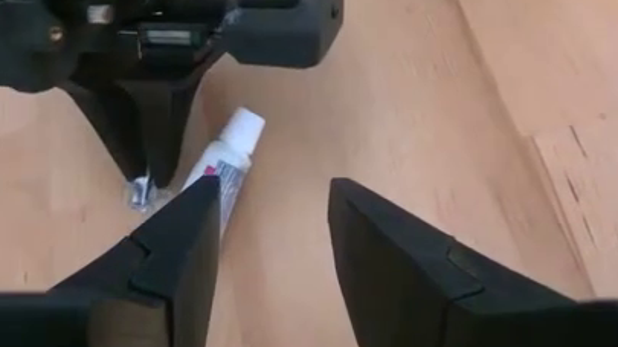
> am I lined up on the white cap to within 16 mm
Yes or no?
No.
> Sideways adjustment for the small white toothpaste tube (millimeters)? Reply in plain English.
The sideways correction needed to align the end effector with the small white toothpaste tube is 16 mm left.
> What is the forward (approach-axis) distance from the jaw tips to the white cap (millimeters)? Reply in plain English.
Counting only the direction the gripper points, the white cap is ahead of the jaw tips by 130 mm.
